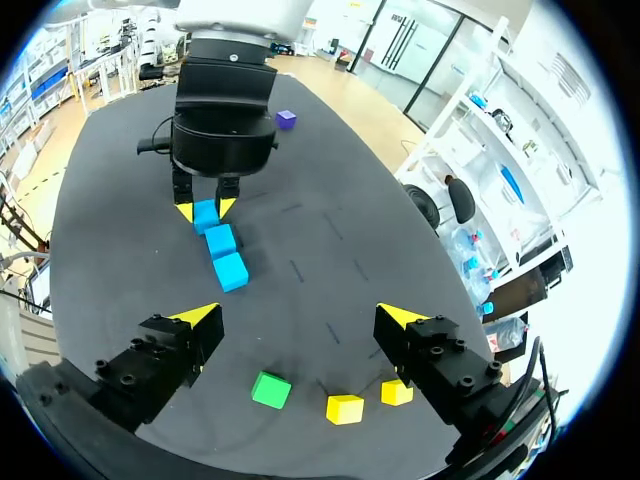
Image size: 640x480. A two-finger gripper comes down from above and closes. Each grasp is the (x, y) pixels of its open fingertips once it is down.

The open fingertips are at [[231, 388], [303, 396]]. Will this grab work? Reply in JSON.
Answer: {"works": true}

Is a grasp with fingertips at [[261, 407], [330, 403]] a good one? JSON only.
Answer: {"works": false, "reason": "blocked"}

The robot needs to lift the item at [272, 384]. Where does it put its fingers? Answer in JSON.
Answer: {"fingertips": [[245, 378], [292, 394]]}

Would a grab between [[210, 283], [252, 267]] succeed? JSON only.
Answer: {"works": true}

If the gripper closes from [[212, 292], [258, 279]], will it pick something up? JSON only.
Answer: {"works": true}

